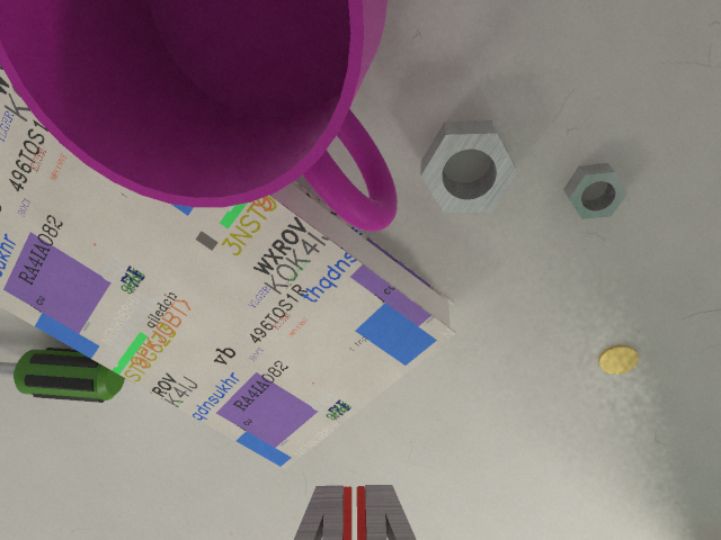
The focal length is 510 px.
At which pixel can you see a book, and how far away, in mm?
(210, 294), 231 mm

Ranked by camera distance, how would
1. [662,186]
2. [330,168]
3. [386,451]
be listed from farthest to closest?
[386,451]
[662,186]
[330,168]

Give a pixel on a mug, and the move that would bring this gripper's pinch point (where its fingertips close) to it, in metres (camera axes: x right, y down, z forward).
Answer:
(205, 95), offset (-0.060, -0.109, 0.111)

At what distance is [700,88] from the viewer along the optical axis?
0.610 feet

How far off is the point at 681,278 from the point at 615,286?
27mm

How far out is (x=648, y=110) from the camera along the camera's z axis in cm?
19.2

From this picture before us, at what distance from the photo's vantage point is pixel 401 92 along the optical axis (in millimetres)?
198

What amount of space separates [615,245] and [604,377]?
0.079 meters

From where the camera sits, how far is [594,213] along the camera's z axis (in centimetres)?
20.5

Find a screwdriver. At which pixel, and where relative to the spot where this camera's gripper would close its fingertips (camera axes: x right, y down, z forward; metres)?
[62, 376], offset (-0.160, 0.018, 0.183)

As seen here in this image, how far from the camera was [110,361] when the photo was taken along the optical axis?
0.262 meters

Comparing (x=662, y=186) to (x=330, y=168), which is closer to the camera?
(x=330, y=168)

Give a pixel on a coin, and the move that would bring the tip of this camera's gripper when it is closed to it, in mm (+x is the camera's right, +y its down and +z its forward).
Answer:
(619, 359), offset (131, 5, 163)

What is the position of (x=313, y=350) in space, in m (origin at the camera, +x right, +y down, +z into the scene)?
(-0.022, 0.039, 0.242)

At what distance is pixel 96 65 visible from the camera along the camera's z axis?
154 millimetres

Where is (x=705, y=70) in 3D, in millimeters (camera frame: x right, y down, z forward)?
(125, -72, 183)

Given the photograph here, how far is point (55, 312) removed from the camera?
24.7 centimetres

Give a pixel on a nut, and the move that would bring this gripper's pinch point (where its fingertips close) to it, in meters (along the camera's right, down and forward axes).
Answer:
[478, 189], offset (0.049, -0.073, 0.115)

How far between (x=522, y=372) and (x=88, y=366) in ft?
0.765

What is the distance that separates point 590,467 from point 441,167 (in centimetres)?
21.8

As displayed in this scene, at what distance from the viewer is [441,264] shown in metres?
0.238

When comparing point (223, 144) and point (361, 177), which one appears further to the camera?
point (361, 177)
